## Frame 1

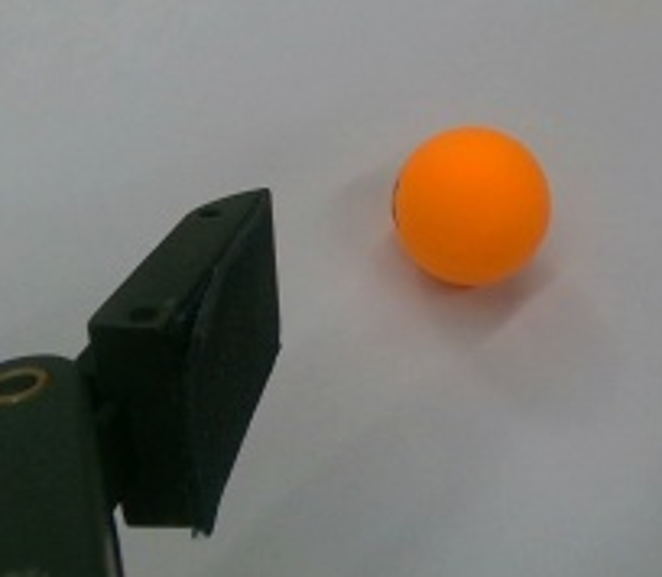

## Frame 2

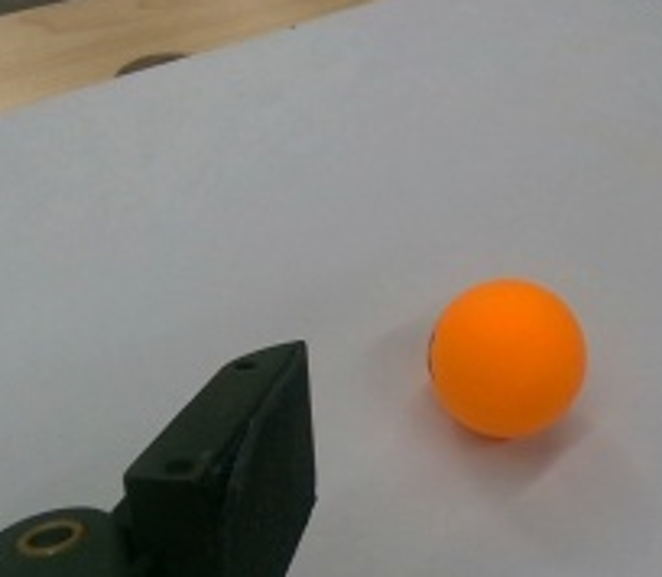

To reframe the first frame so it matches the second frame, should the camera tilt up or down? up
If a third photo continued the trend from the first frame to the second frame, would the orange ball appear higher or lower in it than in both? lower
